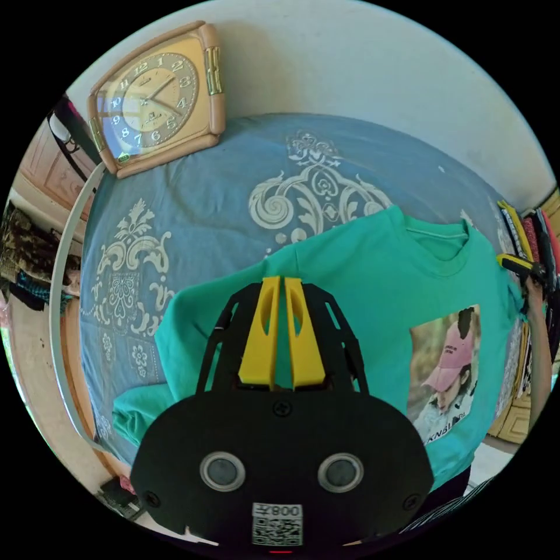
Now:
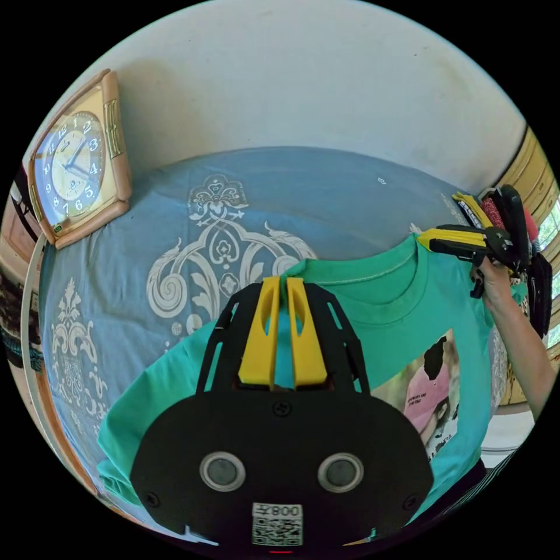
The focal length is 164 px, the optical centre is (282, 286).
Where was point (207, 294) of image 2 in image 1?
[312, 215]
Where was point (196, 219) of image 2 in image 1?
[296, 159]
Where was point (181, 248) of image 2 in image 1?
[284, 178]
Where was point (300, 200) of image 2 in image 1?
[382, 166]
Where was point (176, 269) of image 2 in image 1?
[281, 192]
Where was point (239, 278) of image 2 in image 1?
[338, 209]
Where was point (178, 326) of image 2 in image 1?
[283, 236]
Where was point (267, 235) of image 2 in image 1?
[358, 184]
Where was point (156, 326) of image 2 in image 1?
[258, 235]
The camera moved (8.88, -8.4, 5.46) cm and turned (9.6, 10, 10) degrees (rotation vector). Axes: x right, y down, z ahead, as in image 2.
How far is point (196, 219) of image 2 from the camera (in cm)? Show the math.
In image 1: (296, 159)
Lens distortion: too large to triangulate
Estimated depth ≈ 25.1 cm
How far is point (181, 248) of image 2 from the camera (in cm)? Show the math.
In image 1: (284, 178)
Lens distortion: too large to triangulate
Estimated depth ≈ 23.0 cm
